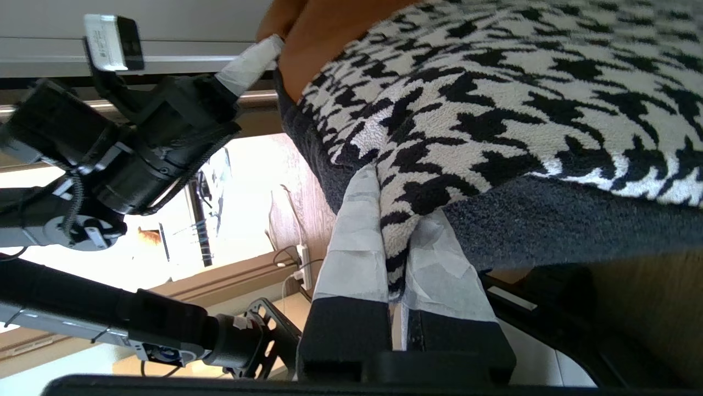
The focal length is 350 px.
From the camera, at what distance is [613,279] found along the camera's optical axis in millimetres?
549

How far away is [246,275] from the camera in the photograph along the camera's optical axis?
166.0 cm

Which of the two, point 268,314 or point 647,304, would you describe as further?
point 268,314

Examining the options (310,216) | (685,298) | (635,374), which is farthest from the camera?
(310,216)

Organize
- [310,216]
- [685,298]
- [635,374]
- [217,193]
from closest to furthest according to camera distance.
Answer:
[635,374], [685,298], [310,216], [217,193]

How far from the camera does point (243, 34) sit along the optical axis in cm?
49.4

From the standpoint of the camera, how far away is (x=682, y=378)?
500 mm

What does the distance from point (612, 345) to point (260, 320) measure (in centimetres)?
54.1

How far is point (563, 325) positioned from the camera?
0.463m

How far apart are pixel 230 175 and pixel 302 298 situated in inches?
52.89

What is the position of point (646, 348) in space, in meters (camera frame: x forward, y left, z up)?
(0.529, -0.445, -0.226)

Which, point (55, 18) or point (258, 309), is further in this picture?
point (258, 309)

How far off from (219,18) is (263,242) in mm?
1852

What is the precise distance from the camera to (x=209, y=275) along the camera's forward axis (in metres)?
1.660

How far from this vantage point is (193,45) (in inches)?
18.19

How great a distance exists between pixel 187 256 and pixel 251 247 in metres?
1.257

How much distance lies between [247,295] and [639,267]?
1.486 metres

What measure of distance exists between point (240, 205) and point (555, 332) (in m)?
2.339

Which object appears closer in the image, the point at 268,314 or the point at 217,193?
the point at 268,314

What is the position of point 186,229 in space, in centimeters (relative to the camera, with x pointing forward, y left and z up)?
(342.9, 161.7, -28.9)

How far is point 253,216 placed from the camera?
2307 millimetres

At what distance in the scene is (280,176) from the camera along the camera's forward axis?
5.848ft

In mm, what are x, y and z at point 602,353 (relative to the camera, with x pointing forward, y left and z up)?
(411, -294, -182)
